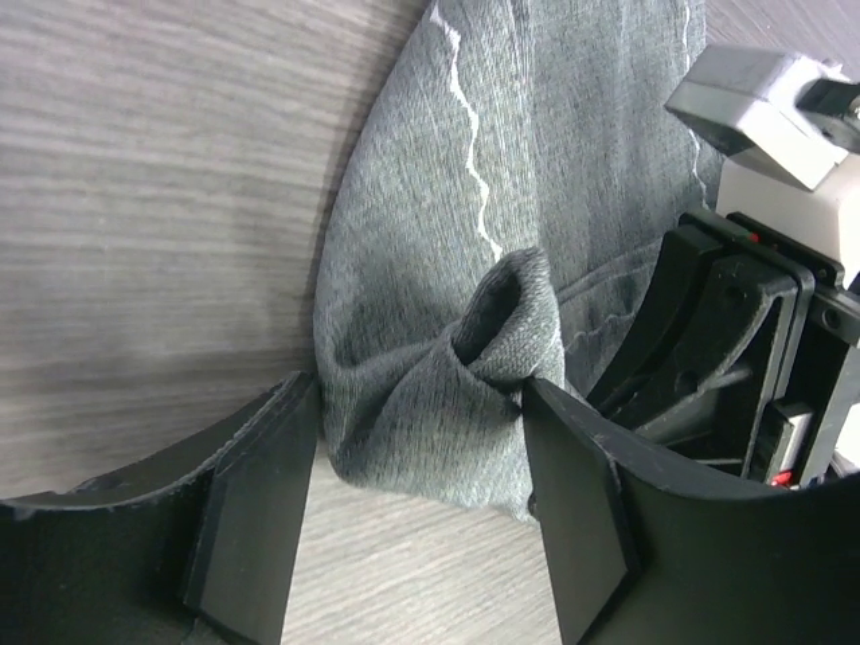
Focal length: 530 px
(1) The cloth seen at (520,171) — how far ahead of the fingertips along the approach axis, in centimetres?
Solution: Around 8.0 cm to go.
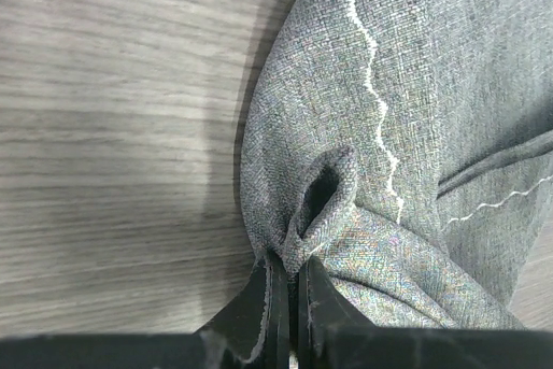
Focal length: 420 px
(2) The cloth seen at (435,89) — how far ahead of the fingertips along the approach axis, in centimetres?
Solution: Around 6.7 cm to go.
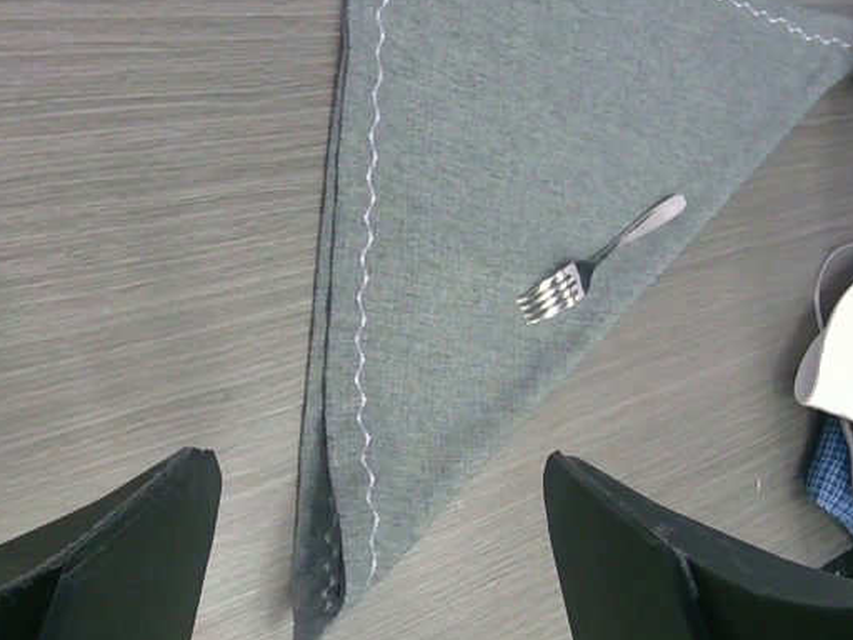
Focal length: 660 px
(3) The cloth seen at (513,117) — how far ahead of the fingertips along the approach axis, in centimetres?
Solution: Around 30.8 cm to go.
